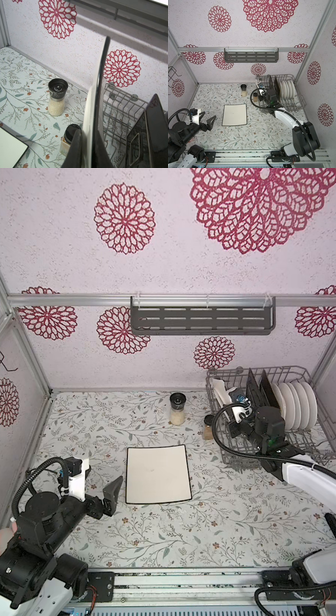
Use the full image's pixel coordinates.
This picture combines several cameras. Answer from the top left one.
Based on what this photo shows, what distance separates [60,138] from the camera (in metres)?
0.321

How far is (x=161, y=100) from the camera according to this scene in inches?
15.71

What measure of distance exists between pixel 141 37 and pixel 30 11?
539 millimetres

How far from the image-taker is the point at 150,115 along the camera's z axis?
0.222 meters

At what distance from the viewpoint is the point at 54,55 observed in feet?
1.804

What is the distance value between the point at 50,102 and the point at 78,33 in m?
0.306

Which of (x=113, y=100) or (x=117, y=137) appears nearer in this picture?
(x=117, y=137)

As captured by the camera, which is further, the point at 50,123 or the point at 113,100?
the point at 113,100

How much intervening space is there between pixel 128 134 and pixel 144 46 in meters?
0.299

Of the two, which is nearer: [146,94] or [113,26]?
[113,26]

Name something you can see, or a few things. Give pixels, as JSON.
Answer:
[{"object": "cream rounded-square plate", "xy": [93, 108]}]

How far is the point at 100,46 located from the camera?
411mm

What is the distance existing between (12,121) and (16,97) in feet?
0.324

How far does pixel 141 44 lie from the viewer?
33.8 cm

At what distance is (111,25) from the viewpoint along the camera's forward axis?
353 mm

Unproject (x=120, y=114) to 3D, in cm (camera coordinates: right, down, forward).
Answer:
(17.8, 13.8, 44.9)

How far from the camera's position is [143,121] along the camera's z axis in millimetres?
237

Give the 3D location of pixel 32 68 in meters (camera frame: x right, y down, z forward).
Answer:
(-0.285, -0.083, 0.537)
